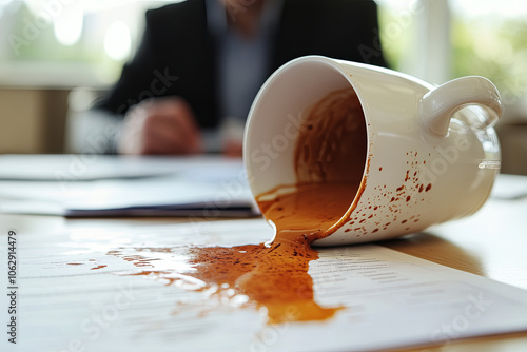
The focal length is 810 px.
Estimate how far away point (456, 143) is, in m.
0.34
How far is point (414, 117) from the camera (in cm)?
32.9
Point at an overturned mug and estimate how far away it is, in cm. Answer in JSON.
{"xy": [376, 144], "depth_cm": 31.7}
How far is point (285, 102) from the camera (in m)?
0.39
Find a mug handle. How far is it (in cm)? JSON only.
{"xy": [457, 100], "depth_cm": 32.2}
